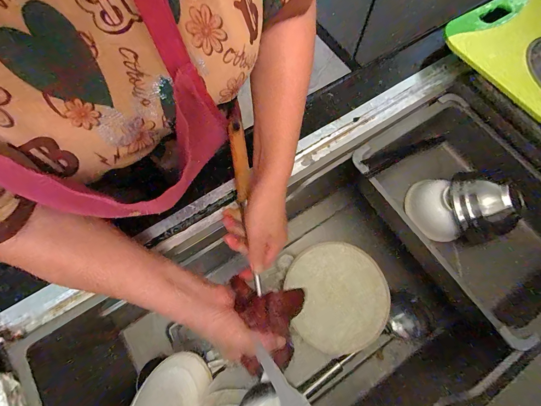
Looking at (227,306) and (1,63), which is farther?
(227,306)

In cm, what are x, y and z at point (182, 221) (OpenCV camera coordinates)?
(-12.3, 2.5, 38.0)

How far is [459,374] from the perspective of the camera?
16.98 inches

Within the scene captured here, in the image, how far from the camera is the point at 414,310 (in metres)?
0.493

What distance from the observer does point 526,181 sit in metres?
0.463

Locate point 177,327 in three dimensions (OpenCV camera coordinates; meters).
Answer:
(-0.174, 0.233, 0.510)

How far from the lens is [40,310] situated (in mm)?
340

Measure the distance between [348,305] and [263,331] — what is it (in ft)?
0.881

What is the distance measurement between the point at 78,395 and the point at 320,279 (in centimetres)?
40.0

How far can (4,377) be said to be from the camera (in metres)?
0.314

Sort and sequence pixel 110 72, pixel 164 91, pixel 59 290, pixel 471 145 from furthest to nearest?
pixel 471 145 → pixel 59 290 → pixel 164 91 → pixel 110 72

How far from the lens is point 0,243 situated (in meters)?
0.238

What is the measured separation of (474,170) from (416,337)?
1.063ft

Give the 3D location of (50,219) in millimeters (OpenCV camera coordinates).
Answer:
(-206, 15, 257)

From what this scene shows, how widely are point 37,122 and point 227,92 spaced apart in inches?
5.43

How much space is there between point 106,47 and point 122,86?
0.083ft

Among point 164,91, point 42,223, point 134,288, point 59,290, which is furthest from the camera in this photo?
point 59,290

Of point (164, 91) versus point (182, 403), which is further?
point (182, 403)

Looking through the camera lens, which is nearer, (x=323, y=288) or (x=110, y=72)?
(x=110, y=72)

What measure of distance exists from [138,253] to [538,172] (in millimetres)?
611

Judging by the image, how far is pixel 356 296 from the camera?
518mm

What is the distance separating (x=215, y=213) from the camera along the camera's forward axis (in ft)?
1.294

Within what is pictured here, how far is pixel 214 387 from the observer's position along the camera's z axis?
472 mm
